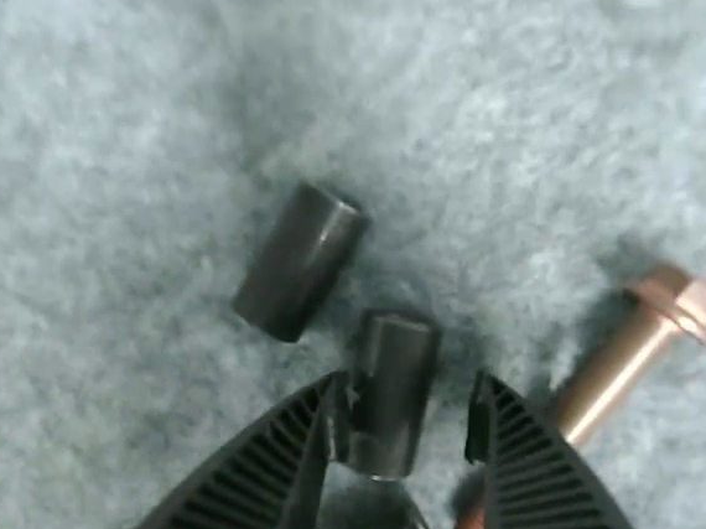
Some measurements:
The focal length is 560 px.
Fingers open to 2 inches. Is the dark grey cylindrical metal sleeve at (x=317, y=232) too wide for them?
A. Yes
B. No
B

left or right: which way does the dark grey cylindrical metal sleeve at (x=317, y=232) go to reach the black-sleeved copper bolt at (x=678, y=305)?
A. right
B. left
A

